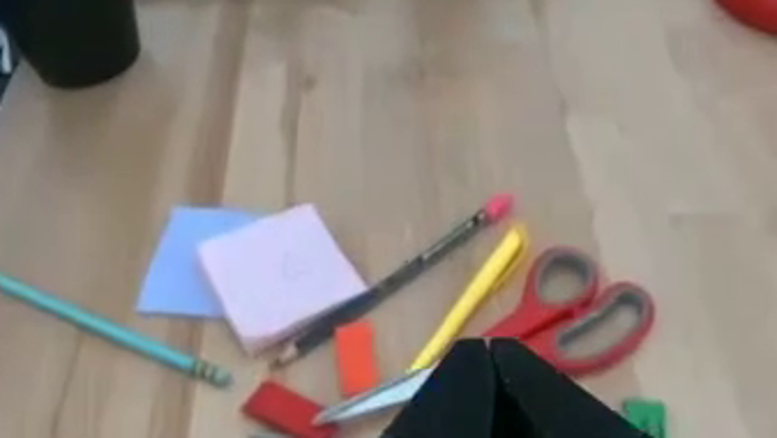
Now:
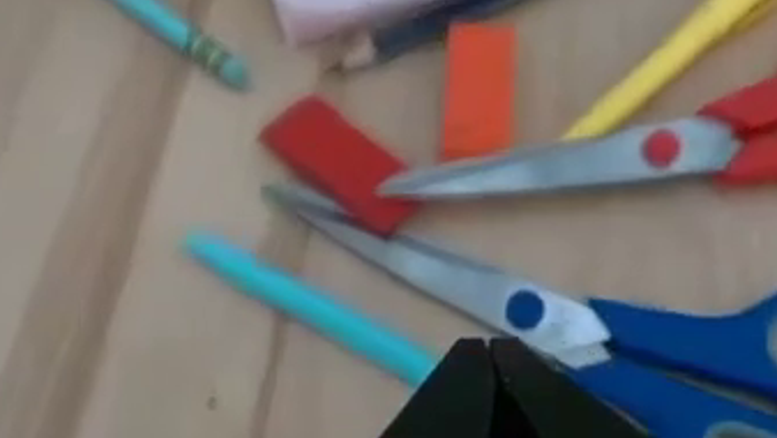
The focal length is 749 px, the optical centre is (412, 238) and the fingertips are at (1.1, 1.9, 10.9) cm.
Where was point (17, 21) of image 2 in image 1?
[91, 377]
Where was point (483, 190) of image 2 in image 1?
[371, 408]
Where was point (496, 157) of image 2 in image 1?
[374, 390]
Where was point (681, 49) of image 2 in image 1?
[463, 307]
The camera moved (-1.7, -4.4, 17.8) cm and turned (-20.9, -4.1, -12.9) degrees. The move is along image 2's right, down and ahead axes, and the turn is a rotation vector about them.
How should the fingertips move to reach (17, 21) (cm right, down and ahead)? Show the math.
Same point in image 1: (91, 377)
Lens distortion: small
Without the rotation = (91, 377) rotated by (20.9, 4.1, 12.9) degrees = (156, 34)
Shift in x = 156 - 17 = 139 px
Pixels from centre = 156 - 412 = -256 px
Depth = (focal length * move right - pixels from centre * move ahead) / shift = (749 * (-1.7) - (-256) * 17.8) / 139 = (-1273.3 - (-4556.8)) / 139 = 3283.5 / 139 = 23.6 cm
Right of the camera = (x - centre x) * depth / focal length = (17 - 412) * 23.6 / 749 = -12.4 cm
Down from the camera = (y - centre y) * depth / focal length = (21 - 238) * 23.6 / 749 = -6.8 cm
Offset = (right, down, depth) - fingertips = (-12.4, -6.8, 23.6) - (1.1, 1.9, 10.9) = (-13.5, -8.7, 12.7) cm
Would closing now pinch that exact spot? no
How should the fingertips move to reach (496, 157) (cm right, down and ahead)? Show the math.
Same point in image 1: (374, 390)
Lens distortion: small
Without the rotation = (374, 390) rotated by (20.9, 4.1, 12.9) degrees = (426, 110)
Shift in x = 426 - 496 = -70 px
Pixels from centre = 426 - 412 = 14 px
Depth = (focal length * move right - pixels from centre * move ahead) / shift = (749 * (-1.7) - 14 * 17.8) / (-70) = (-1273.3 - 249.2) / (-70) = -1522.5 / (-70) = 21.8 cm
Right of the camera = (x - centre x) * depth / focal length = (496 - 412) * 21.8 / 749 = 2.4 cm
Down from the camera = (y - centre y) * depth / focal length = (157 - 238) * 21.8 / 749 = -2.4 cm
Offset = (right, down, depth) - fingertips = (2.4, -2.4, 21.8) - (1.1, 1.9, 10.9) = (1.3, -4.3, 10.9) cm
Would closing now pinch that exact spot? no
